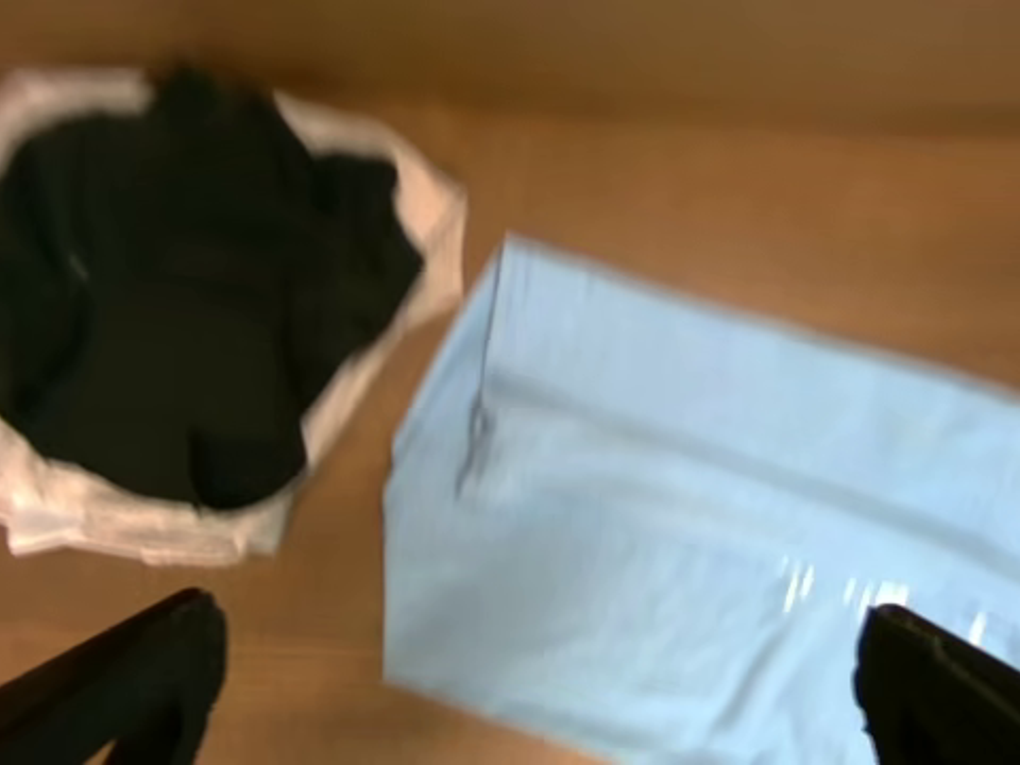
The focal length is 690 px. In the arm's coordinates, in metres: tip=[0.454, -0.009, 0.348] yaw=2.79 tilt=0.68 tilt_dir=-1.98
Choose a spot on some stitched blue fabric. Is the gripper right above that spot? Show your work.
Stitched blue fabric: pixel (693, 479)
Going straight down, the gripper lands at: (516, 558)
Offset right in the picture ≈ 0.114 m
Offset up in the picture ≈ 0.051 m
Picture right, in the arm's axes = (cos(yaw), sin(yaw)) = (cos(2.79), sin(2.79)) = (-0.939, 0.344)
Picture up, in the arm's axes = (-sin(yaw), cos(yaw)) = (-0.344, -0.939)
Move = offset right × picture right + offset up × picture up = 0.114 × (-0.939, 0.344) + 0.051 × (-0.344, -0.939) = (-0.125, -0.009) m
New position = tip + move = (0.454, -0.009) + (-0.125, -0.009) = (0.329, -0.018) m
Length of the move = √((-0.125)² + (-0.009)²) = 0.125 m
Lined up (within 0.02 m)? 0.125 ≥ 0.02, so no
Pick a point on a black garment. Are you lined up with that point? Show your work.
Black garment: pixel (200, 262)
Going straight down, the gripper lands at: (516, 558)
Offset right in the picture ≈ -0.154 m
Offset up in the picture ≈ 0.138 m
Picture right, in the arm's axes = (cos(yaw), sin(yaw)) = (cos(2.79), sin(2.79)) = (-0.939, 0.344)
Picture up, in the arm's axes = (-sin(yaw), cos(yaw)) = (-0.344, -0.939)
Move = offset right × picture right + offset up × picture up = -0.154 × (-0.939, 0.344) + 0.138 × (-0.344, -0.939) = (0.097, -0.183) m
New position = tip + move = (0.454, -0.009) + (0.097, -0.183) = (0.551, -0.192) m
Length of the move = √(0.097² + (-0.183)²) = 0.207 m
Lined up (within 0.02 m)? 0.207 ≥ 0.02, so no
